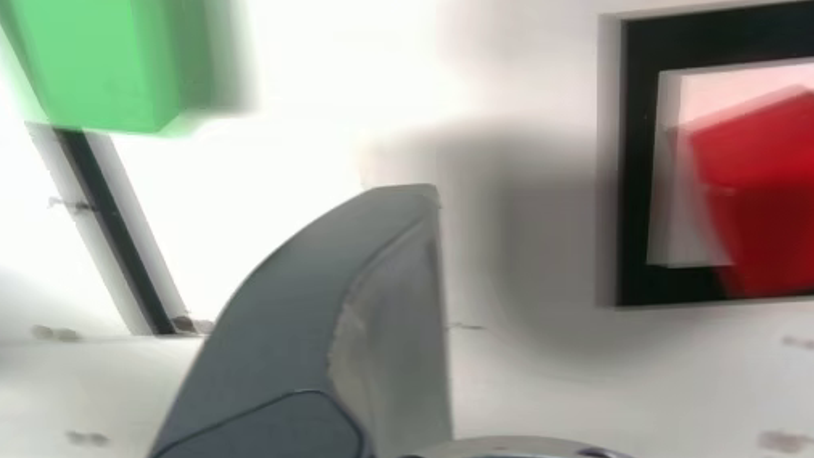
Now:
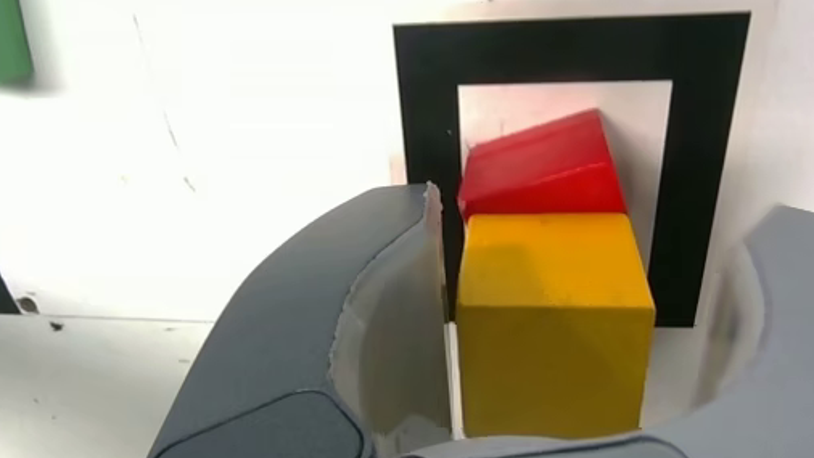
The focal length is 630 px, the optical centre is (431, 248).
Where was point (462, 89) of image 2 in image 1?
[677, 76]
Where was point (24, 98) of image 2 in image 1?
[223, 121]
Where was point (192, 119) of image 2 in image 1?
[395, 128]
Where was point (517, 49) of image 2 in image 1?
[736, 32]
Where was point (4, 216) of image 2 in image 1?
[188, 240]
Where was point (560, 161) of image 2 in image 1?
[811, 140]
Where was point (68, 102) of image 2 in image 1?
[266, 121]
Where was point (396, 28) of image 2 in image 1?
[622, 21]
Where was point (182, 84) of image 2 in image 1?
[388, 94]
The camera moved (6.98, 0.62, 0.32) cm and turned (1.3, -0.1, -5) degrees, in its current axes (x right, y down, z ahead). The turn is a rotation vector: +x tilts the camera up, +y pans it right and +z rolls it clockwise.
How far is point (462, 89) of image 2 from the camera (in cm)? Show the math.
Same point in image 1: (677, 76)
Lens distortion: small
Corrected for the turn = (677, 76) rotated by (-1.3, 0.1, 5) degrees = (690, 113)
Shift in x = 690 − 462 = 228 px
Pixels from centre = 690 − 431 = 259 px
Depth = (focal length × move right − pixels from centre × move ahead) / shift = (630 × 6.98 − 259 × 0.32) / 228 = (4397.4 − 82.88) / 228 = 4314.52 / 228 = 18.9 cm
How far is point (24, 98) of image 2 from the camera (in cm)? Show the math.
Same point in image 1: (223, 121)
Lens distortion: small
Corrected for the turn = (223, 121) rotated by (-1.3, 0.1, 5) degrees = (236, 118)
Shift in x = 236 − 24 = 212 px
Pixels from centre = 236 − 431 = -195 px
Depth = (focal length × move right − pixels from centre × move ahead) / shift = (630 × 6.98 − (-195) × 0.32) / 212 = (4397.4 − (-62.4)) / 212 = 4459.8 / 212 = 21.0 cm
